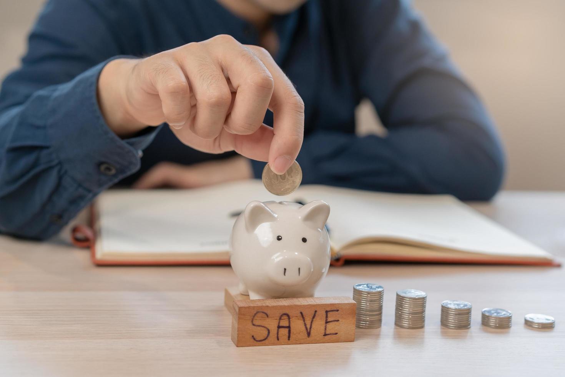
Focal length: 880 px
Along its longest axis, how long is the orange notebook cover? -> 14.1 inches.
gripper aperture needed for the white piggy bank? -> 2.3 inches.
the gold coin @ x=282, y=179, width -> 0.9 inches.
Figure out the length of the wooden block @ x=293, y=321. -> 2.6 inches.
